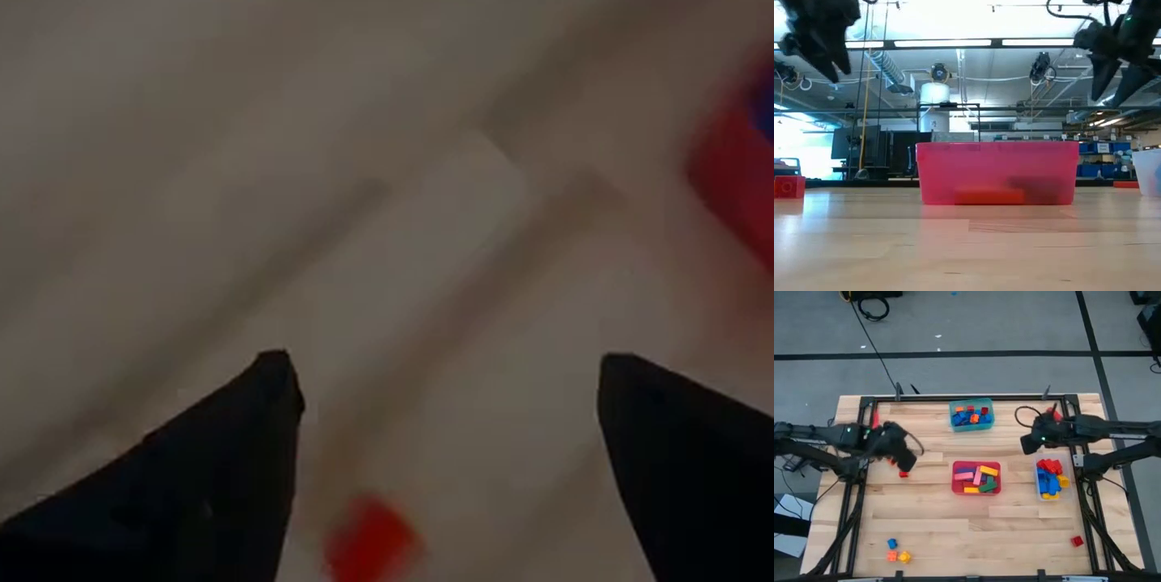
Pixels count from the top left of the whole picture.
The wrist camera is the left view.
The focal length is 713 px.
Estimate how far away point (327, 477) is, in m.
0.29
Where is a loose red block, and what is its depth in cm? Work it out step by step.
Position in the image: (372, 543)
Edges: (340, 528), (398, 575)
Span in pixels = √((398 − 340)² + (575 − 528)²) = 75 px
Actual span ≈ 2.9 cm
Depth = focal length × actual span ÷ span in pixels = 713 × 2.9 ÷ 75 = 27.6 cm
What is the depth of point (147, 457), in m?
0.07
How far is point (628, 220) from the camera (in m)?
0.31
